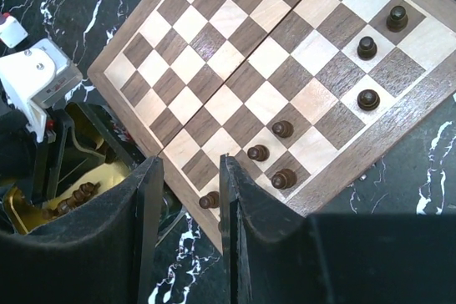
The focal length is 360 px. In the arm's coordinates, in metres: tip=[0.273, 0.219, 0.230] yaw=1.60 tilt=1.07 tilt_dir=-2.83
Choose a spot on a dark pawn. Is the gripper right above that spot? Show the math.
Dark pawn: at (397, 20)
Spot straight below the gripper: (295, 164)
Error right in the image ~ 0.088 m
Error up in the image ~ 0.108 m
Image right, in the arm's axes = (cos(yaw), sin(yaw)) = (cos(1.60), sin(1.60)) = (-0.029, 1.000)
Image up, in the arm's axes = (-sin(yaw), cos(yaw)) = (-1.000, -0.029)
Move = error right * image right + error up * image up = 0.088 * (-0.029, 1.000) + 0.108 * (-1.000, -0.029) = (-0.111, 0.085) m
Target = tip + move = (0.273, 0.219) + (-0.111, 0.085) = (0.162, 0.304) m
Distance to move = sqrt((-0.111)**2 + 0.085**2) = 0.140 m
Lined up (within 0.02 m)? 0.140 >= 0.02, so no
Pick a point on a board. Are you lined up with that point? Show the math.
Board: at (296, 79)
Spot straight below the gripper: (295, 164)
Error right in the image ~ 0.005 m
Error up in the image ~ 0.074 m
Image right, in the arm's axes = (cos(yaw), sin(yaw)) = (cos(1.60), sin(1.60)) = (-0.029, 1.000)
Image up, in the arm's axes = (-sin(yaw), cos(yaw)) = (-1.000, -0.029)
Move = error right * image right + error up * image up = 0.005 * (-0.029, 1.000) + 0.074 * (-1.000, -0.029) = (-0.074, 0.003) m
Target = tip + move = (0.273, 0.219) + (-0.074, 0.003) = (0.199, 0.222) m
Distance to move = sqrt((-0.074)**2 + 0.003**2) = 0.074 m
Lined up (within 0.02 m)? 0.074 >= 0.02, so no
